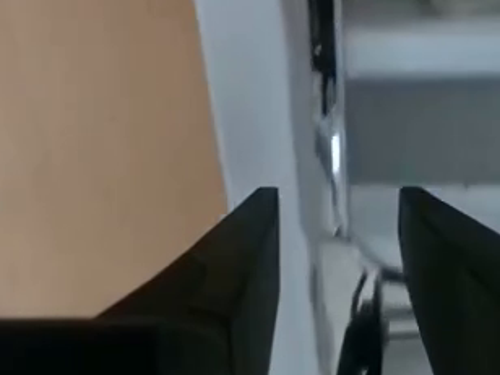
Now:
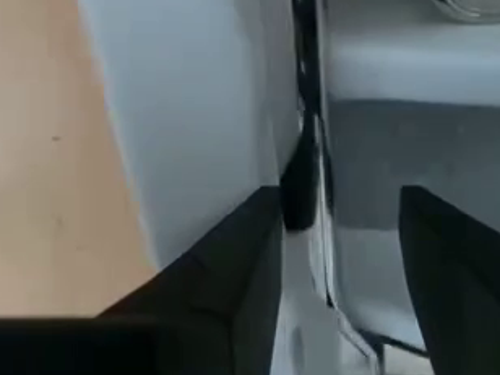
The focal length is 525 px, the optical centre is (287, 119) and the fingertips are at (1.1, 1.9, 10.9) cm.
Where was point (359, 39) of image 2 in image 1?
[372, 24]
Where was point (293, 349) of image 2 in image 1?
[309, 287]
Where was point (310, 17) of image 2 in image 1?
[328, 8]
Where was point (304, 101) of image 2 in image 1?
[320, 74]
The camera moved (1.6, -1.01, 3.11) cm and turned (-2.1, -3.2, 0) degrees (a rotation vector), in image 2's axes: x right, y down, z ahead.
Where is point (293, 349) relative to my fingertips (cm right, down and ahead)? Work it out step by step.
Same point in image 1: (309, 287)
Lens distortion: small
Corrected for the turn = (309, 287) rotated by (2.1, 3.2, 0) degrees = (338, 267)
Shift in y = 267 - 349 = -82 px
Pixels from centre = 267 - 119 = 148 px
Depth = (focal length · move down - pixels from centre · move ahead) / shift = (525 · (-1.01) - 148 · 3.11) / (-82) = (-530.25 - 460.28) / (-82) = -990.53 / (-82) = 12.1 cm
Right of the camera = (x - centre x) · depth / focal length = (293 - 287) · 12.1 / 525 = 0.1 cm
Down from the camera = (y - centre y) · depth / focal length = (349 - 119) · 12.1 / 525 = 5.3 cm
Offset = (right, down, depth) - fingertips = (0.1, 5.3, 12.1) - (1.1, 1.9, 10.9) = (-1.0, 3.4, 1.2) cm
Between the fingers? no
